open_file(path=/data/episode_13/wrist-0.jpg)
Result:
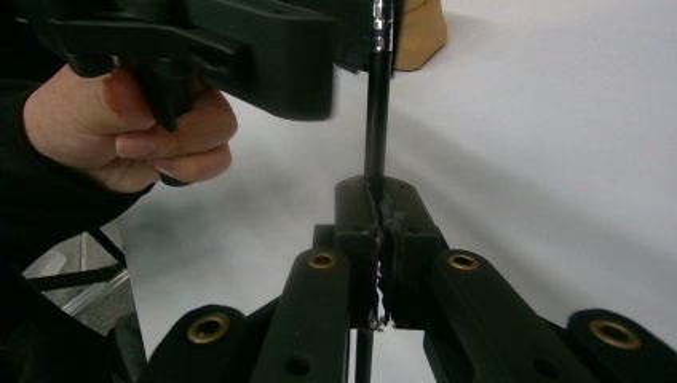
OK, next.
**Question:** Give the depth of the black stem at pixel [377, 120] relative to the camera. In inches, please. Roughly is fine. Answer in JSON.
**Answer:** {"value_in": 3}

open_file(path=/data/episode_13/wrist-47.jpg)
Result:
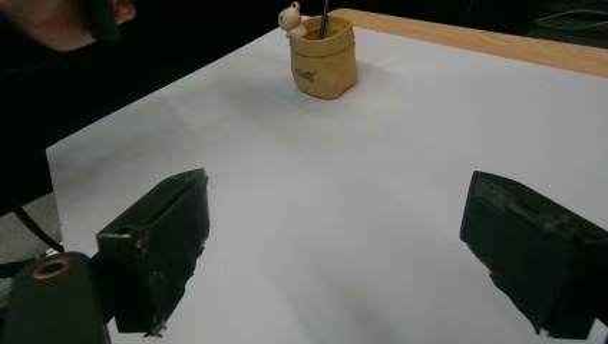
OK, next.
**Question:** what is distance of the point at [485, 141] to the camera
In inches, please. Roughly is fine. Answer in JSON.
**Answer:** {"value_in": 11}

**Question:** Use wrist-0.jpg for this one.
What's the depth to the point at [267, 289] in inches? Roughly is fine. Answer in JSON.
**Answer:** {"value_in": 10}

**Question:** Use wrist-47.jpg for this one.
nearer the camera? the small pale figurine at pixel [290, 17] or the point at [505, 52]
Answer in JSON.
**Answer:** {"value": "small pale figurine at pixel [290, 17]"}

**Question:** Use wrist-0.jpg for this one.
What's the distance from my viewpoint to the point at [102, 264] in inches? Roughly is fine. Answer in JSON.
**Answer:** {"value_in": 57}

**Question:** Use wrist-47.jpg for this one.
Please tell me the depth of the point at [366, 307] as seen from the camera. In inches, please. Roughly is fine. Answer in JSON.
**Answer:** {"value_in": 8}

